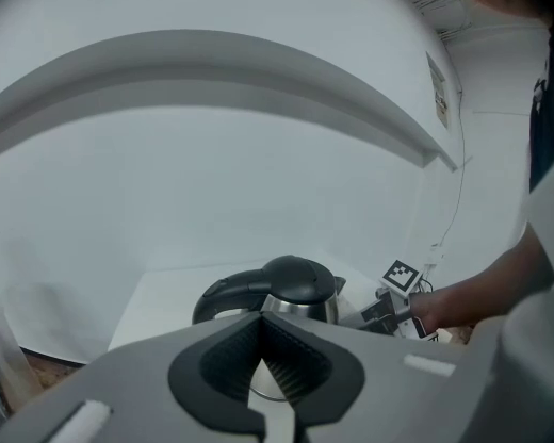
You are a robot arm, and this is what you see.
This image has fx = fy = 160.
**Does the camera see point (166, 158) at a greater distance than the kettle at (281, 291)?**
yep

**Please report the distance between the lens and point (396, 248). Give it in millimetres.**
Depth: 1098 mm.

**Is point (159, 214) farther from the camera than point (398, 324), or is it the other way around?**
Point (159, 214) is more distant.

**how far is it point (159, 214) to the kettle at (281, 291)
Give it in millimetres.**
Roughly 484 mm in a straight line.

